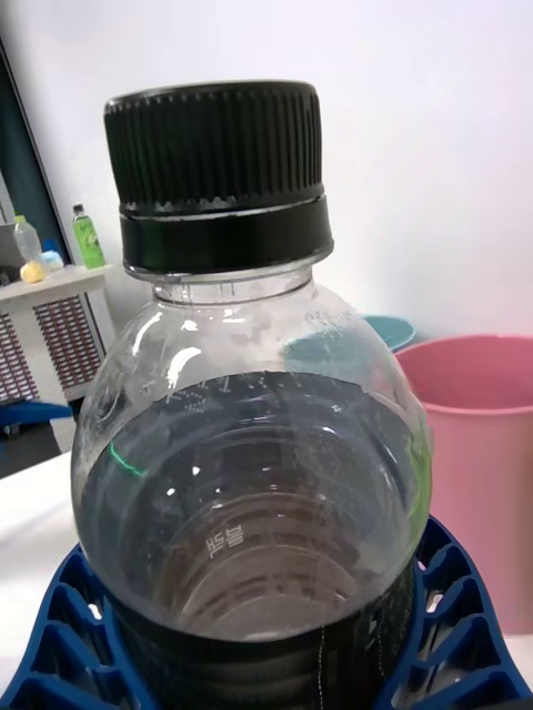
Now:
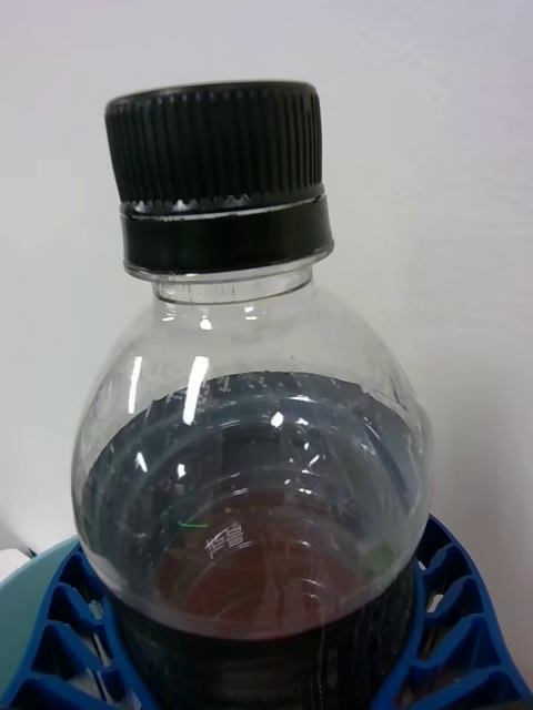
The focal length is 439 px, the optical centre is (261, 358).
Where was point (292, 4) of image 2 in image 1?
out of view
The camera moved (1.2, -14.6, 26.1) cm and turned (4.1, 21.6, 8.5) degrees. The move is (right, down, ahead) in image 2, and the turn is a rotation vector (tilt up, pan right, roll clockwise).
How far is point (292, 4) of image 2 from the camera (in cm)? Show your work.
In image 1: out of view, so can't triangulate
Depth: about 24.6 cm
